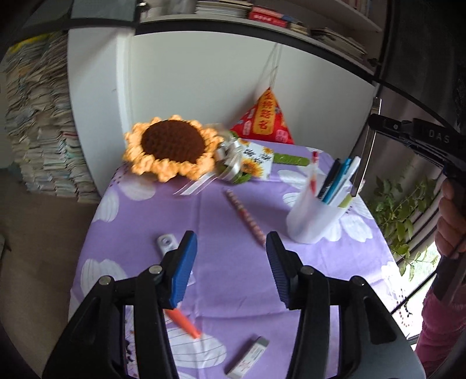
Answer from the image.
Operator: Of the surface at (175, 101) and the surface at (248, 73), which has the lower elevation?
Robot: It's the surface at (175, 101).
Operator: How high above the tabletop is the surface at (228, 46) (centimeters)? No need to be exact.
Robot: It's 25 cm up.
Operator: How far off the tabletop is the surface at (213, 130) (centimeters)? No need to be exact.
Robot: It's 6 cm up.
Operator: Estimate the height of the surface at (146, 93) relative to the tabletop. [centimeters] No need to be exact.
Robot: Its height is 7 cm.
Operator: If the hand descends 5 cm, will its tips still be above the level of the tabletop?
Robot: Yes
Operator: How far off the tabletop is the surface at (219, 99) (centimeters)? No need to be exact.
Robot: It's 5 cm up.
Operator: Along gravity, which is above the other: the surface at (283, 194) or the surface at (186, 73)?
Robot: It's the surface at (186, 73).
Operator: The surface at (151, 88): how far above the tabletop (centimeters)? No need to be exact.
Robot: Its height is 9 cm.
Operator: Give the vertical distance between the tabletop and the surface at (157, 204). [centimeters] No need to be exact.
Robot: It's 0 cm up.
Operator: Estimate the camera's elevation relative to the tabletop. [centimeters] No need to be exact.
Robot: It's 23 cm up.
